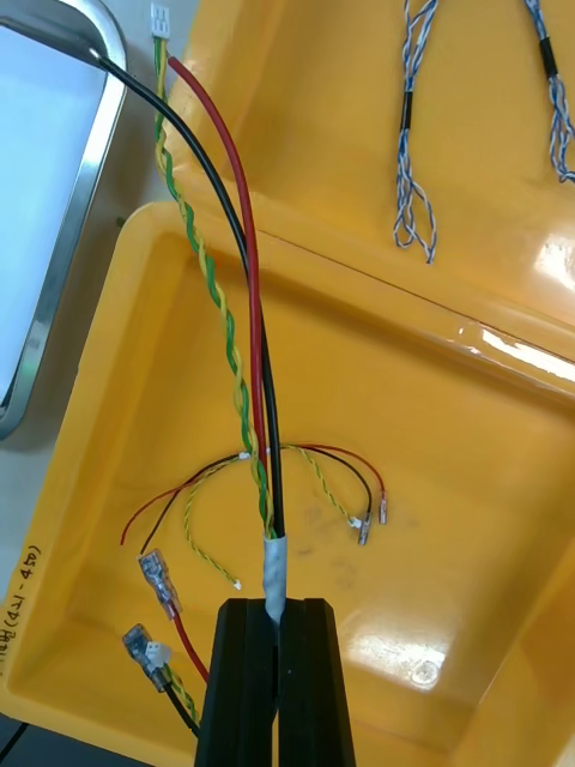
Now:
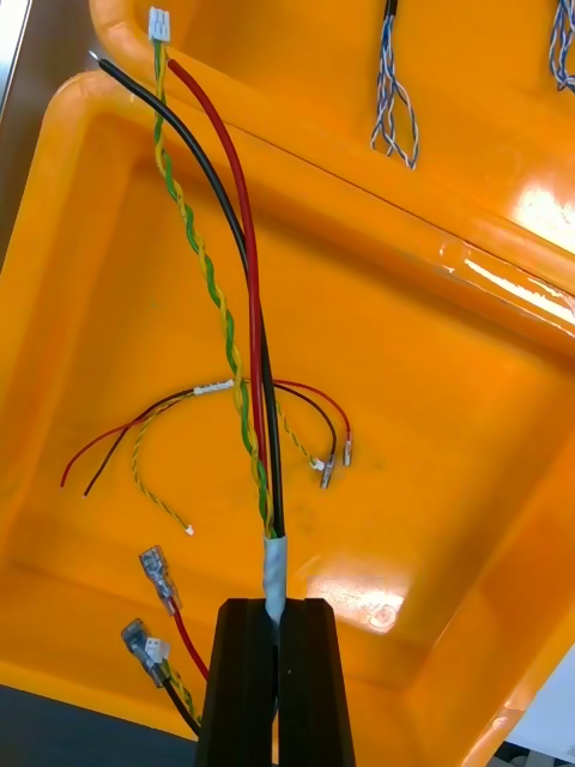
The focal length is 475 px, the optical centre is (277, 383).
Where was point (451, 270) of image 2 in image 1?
[470, 348]
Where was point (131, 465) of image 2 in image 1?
[182, 524]
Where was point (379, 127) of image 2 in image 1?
[400, 220]
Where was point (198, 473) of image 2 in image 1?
[243, 532]
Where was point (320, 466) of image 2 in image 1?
[357, 524]
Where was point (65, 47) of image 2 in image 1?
[130, 170]
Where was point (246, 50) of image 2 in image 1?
[281, 163]
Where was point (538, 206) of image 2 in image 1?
[551, 282]
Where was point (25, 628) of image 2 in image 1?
[87, 679]
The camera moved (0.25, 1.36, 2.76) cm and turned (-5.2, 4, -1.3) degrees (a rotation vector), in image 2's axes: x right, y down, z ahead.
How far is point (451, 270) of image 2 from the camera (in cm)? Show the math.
In image 1: (470, 348)
Lens distortion: small
Without the rotation = (470, 348) rotated by (5.2, -4, 1.3) degrees = (435, 310)
Shift in y = 310 - 270 = 40 px
Pixels from centre = 310 - 383 = -73 px
Depth = (focal length · move down - pixels from centre · move ahead) / shift = (475 · 1.36 - (-73) · 2.76) / 40 = (646 - (-201.48)) / 40 = 847.48 / 40 = 21.2 cm
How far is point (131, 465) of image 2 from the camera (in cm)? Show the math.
In image 1: (182, 524)
Lens distortion: small
Without the rotation = (182, 524) rotated by (5.2, -4, 1.3) degrees = (147, 478)
Shift in x = 147 - 131 = 16 px
Pixels from centre = 147 - 277 = -130 px
Depth = (focal length · move right - pixels from centre · move ahead) / shift = (475 · 0.25 - (-130) · 2.76) / 16 = (118.75 - (-358.8)) / 16 = 477.55 / 16 = 29.8 cm
